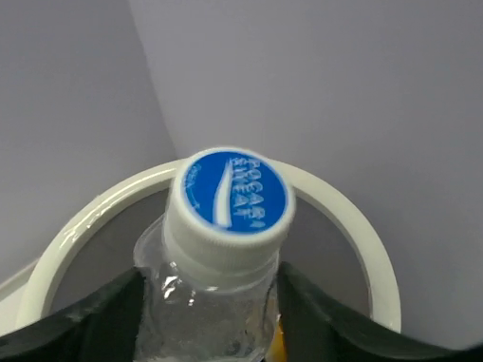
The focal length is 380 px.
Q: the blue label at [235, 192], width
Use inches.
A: ~1.2 inches.
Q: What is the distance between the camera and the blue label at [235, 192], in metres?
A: ~0.104 metres.
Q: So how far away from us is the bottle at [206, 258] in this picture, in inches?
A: ~4.1 inches.
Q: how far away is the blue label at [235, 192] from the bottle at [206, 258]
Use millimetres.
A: ~20 millimetres.
